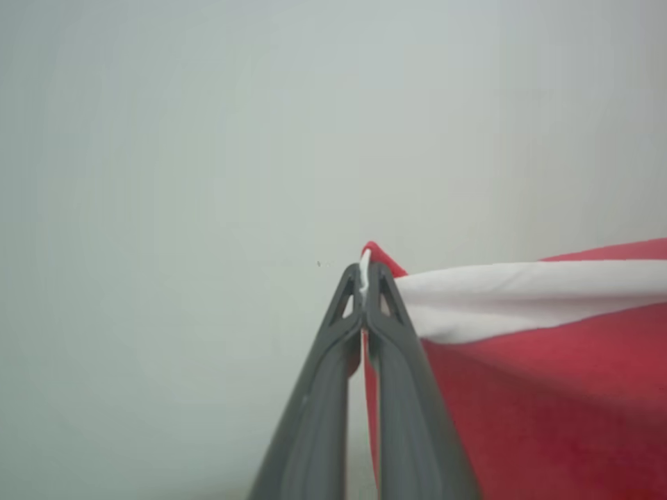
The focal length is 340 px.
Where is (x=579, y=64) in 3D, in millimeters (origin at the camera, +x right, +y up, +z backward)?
(490, 374, -633)

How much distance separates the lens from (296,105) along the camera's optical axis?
0.57m

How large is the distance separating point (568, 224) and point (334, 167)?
1.607 ft

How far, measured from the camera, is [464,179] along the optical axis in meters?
0.62

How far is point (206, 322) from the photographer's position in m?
0.58

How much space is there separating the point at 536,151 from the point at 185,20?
641 millimetres

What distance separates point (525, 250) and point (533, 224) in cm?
5.3

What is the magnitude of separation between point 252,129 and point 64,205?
0.990 ft

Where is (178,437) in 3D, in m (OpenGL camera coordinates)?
(-0.266, -0.322, -0.574)

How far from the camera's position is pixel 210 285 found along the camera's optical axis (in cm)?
57.4

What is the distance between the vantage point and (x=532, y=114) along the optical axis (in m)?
0.63

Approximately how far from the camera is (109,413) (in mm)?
553

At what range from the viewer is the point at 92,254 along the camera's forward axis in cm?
54.1

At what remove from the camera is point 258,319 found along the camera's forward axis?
58.8 centimetres

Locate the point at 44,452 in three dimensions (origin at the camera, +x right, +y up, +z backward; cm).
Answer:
(-46.9, -32.7, -53.5)

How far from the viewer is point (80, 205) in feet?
1.73

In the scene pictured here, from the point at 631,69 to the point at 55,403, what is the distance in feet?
4.07

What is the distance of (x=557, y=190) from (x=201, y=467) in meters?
0.85
